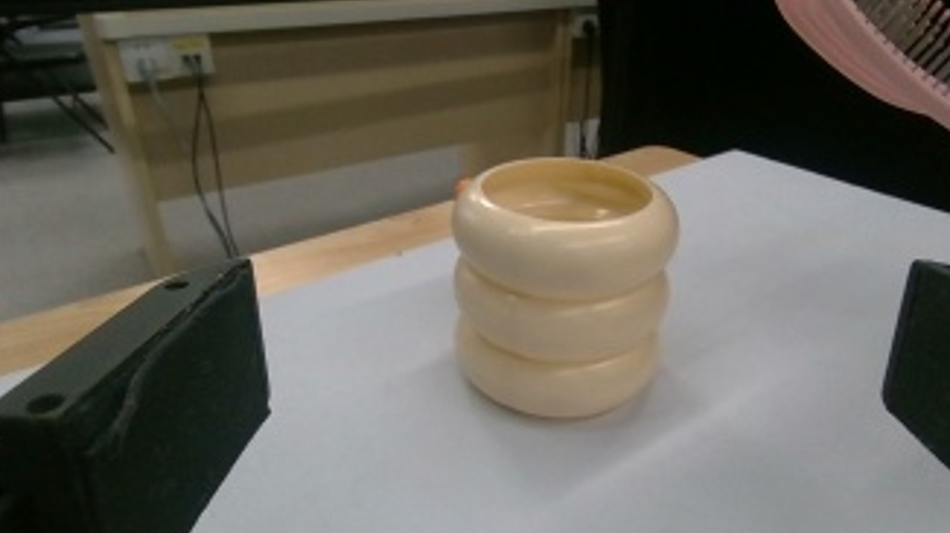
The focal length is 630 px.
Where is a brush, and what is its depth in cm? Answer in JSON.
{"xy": [864, 13], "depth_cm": 21.6}
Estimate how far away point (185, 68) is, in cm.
134.2
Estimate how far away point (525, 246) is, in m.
0.256
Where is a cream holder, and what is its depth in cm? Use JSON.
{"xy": [563, 225], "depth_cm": 25.7}
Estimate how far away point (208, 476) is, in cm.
7.7
